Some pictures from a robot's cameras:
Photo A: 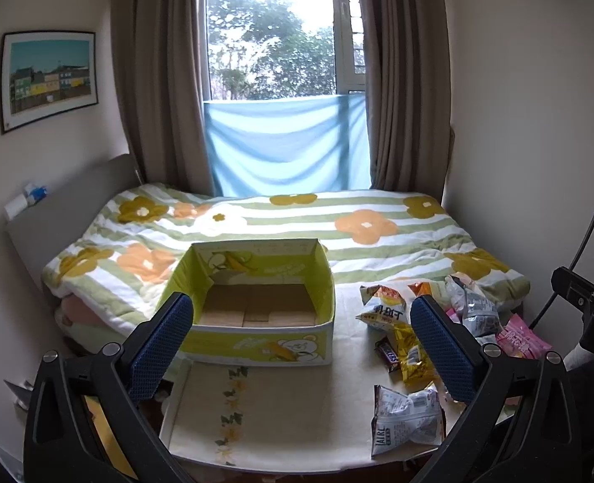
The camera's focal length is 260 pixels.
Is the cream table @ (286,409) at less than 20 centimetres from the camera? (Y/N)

N.

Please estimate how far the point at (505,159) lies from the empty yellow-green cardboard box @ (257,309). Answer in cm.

129 centimetres.

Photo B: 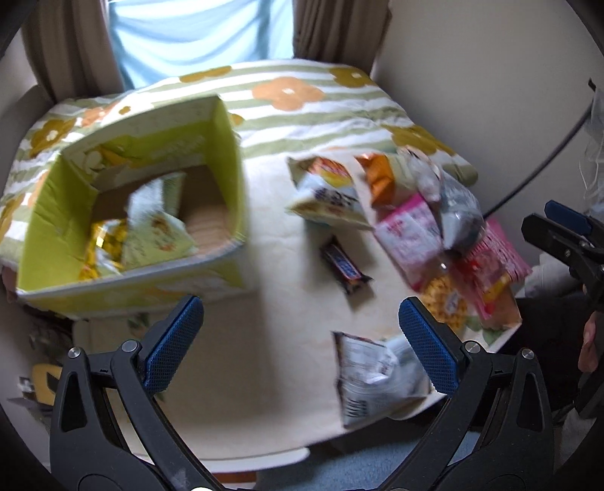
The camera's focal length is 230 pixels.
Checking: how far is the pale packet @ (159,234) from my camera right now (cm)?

26 centimetres.

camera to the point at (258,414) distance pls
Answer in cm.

23 centimetres.

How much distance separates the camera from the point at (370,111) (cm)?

89 centimetres.

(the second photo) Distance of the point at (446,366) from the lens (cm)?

6 centimetres.

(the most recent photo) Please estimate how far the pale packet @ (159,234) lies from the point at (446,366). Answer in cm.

31 centimetres.

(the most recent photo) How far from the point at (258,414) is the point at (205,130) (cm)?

44 centimetres.

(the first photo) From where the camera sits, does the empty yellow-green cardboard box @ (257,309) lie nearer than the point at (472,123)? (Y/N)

Y.

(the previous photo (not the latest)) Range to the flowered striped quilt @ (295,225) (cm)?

131 centimetres.

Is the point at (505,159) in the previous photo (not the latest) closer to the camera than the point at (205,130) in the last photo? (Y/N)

N.

